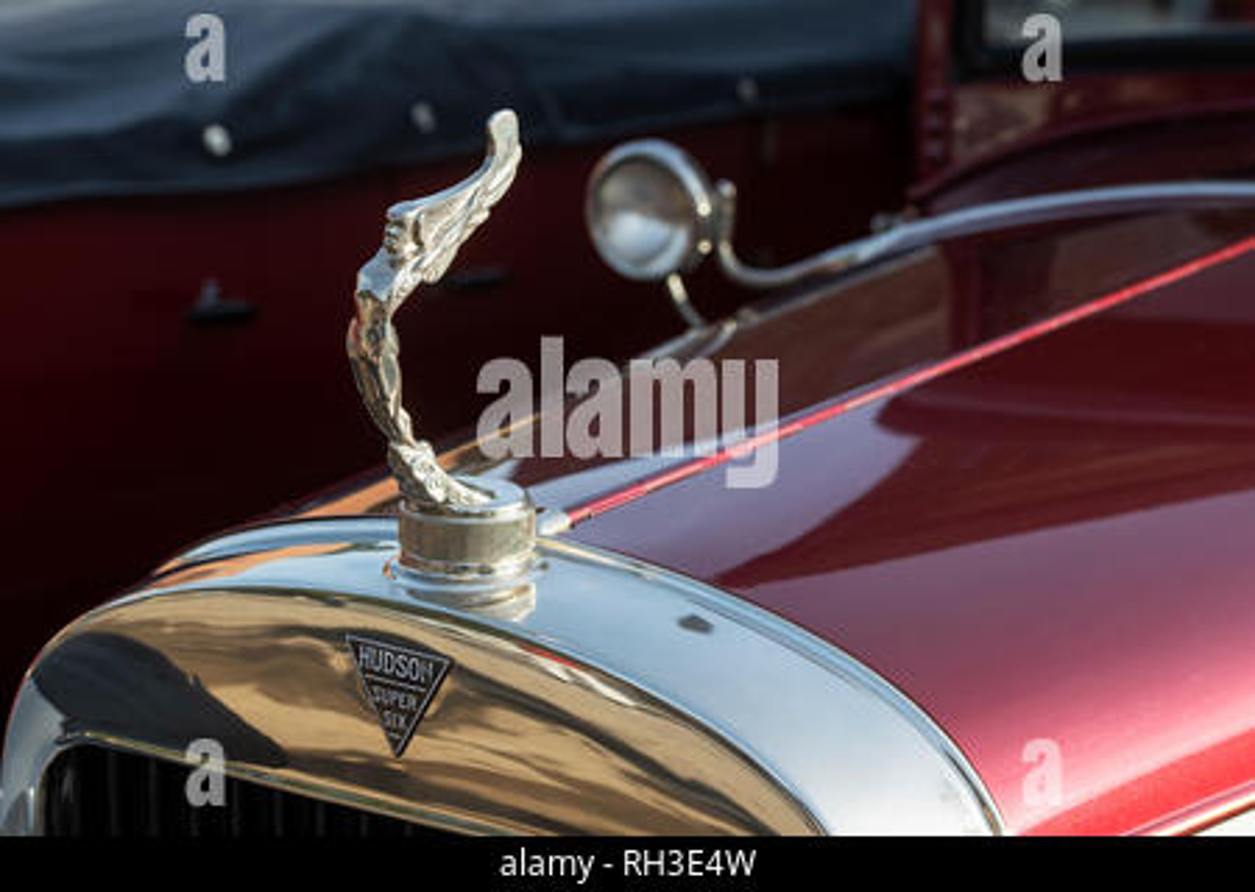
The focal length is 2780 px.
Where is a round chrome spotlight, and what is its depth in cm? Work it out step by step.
Location: (651, 210)
Edges: (631, 143), (665, 277)
Size in the image = √((665 − 631)² + (277 − 143)²) = 138 px
True size ≈ 11.0 cm
Depth = focal length × true size ÷ size in the image = 2780 × 11.0 ÷ 138 = 221.6 cm
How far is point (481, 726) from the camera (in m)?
1.574
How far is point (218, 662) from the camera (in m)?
1.683
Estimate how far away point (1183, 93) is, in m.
2.324
